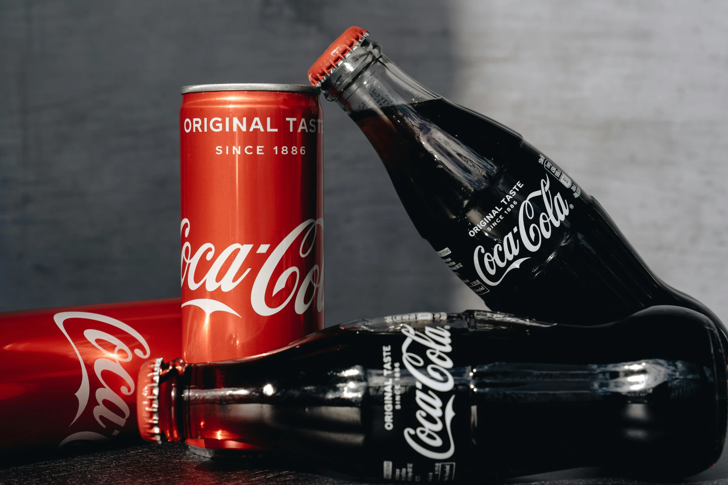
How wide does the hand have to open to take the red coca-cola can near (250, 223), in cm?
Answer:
Maybe 5.2 cm.
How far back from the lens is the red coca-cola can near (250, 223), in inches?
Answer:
Maybe 14.8 in.
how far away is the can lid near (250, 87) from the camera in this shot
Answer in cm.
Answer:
That's 37.4 cm.
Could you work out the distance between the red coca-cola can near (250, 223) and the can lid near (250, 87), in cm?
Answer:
About 5.0 cm.
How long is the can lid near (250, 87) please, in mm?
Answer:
Roughly 51 mm.
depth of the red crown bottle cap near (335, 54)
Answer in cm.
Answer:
The depth is 38.1 cm.
